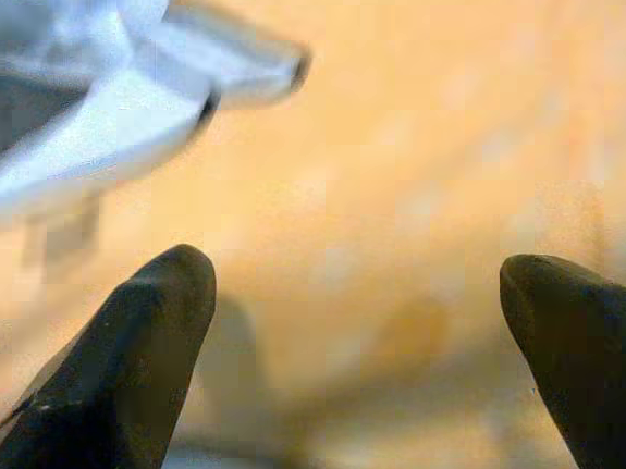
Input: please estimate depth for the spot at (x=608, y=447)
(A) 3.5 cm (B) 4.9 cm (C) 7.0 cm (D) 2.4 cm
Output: C
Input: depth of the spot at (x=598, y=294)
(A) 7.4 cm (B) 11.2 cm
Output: A
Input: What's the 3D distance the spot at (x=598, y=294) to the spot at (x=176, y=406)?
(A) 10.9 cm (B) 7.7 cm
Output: B
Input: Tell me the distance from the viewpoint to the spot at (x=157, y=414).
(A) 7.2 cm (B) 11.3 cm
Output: A
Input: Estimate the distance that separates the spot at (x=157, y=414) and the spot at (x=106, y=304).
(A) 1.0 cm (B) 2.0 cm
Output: B
